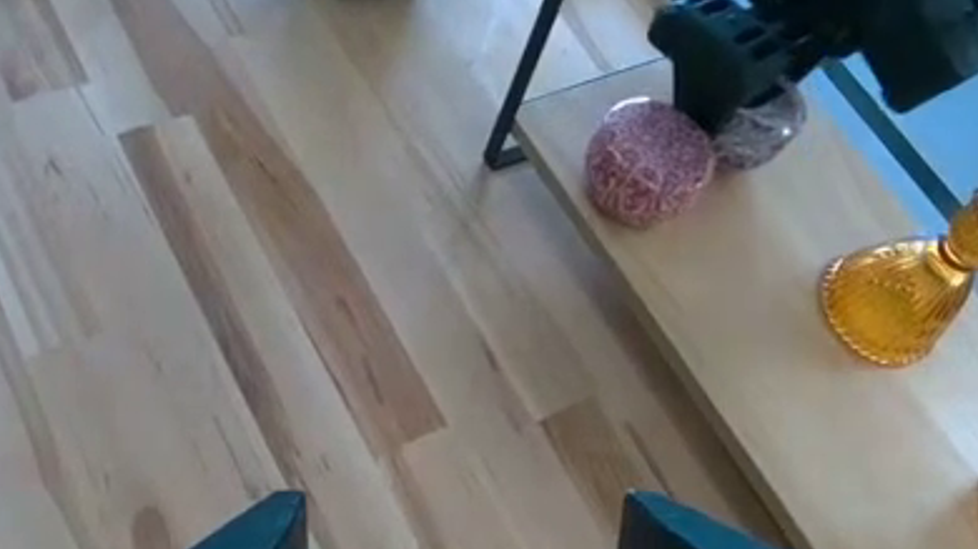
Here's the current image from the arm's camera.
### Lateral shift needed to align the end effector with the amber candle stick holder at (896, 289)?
0.250 meters to the right.

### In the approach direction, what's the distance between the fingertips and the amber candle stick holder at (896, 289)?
Roughly 0.319 meters.

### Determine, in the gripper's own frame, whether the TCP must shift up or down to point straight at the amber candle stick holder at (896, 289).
Down.

